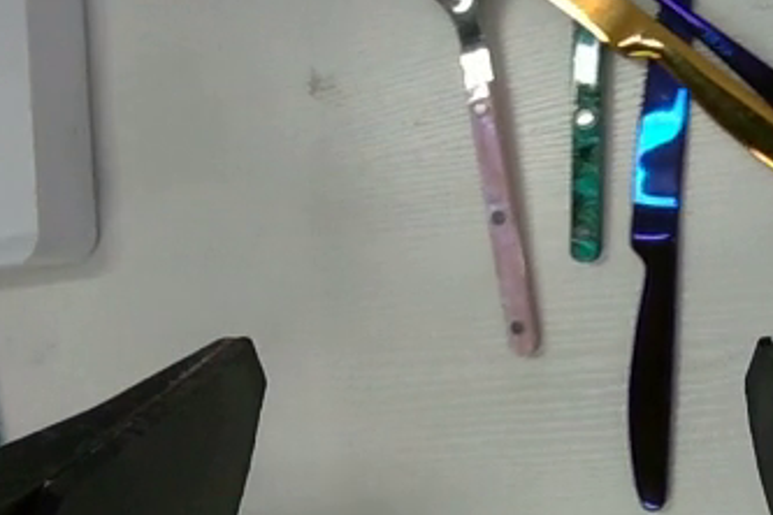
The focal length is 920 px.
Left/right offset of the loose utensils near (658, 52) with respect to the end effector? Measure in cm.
6 cm to the right.
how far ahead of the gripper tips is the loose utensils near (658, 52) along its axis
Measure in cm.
20 cm.
